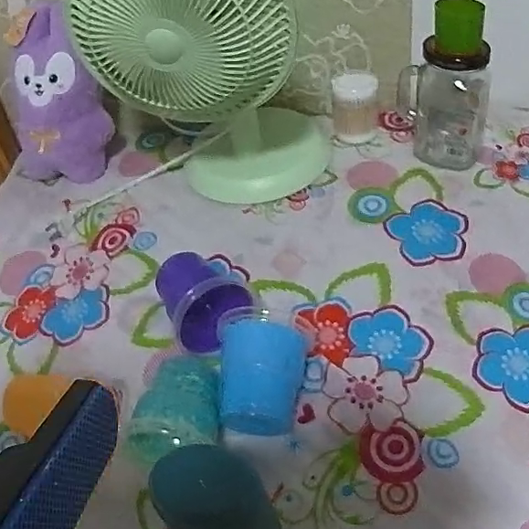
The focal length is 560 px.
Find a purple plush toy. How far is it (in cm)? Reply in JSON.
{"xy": [64, 130], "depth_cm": 61.9}
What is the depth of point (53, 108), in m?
0.601
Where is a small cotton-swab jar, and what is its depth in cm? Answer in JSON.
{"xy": [354, 92], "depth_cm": 64.2}
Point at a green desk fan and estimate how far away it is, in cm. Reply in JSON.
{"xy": [181, 5], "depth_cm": 41.1}
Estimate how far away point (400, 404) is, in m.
0.427
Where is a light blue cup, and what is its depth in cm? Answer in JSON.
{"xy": [262, 343], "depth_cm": 40.2}
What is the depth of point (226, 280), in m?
0.438
